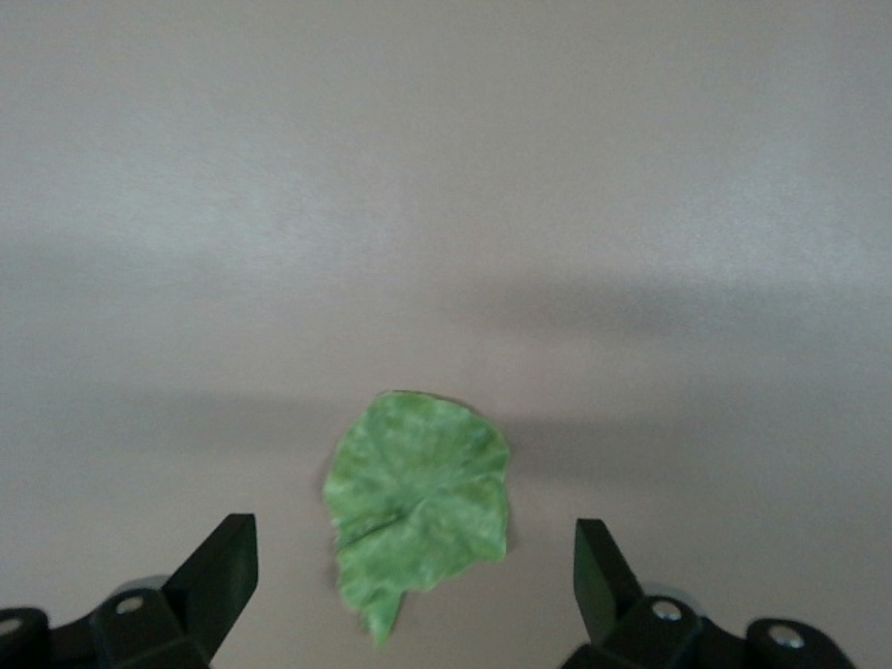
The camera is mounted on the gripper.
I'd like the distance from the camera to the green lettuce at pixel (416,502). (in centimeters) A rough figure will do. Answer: The camera is 30 centimeters from the green lettuce at pixel (416,502).
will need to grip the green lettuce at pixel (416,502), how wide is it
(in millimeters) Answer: Maybe 114 millimeters.
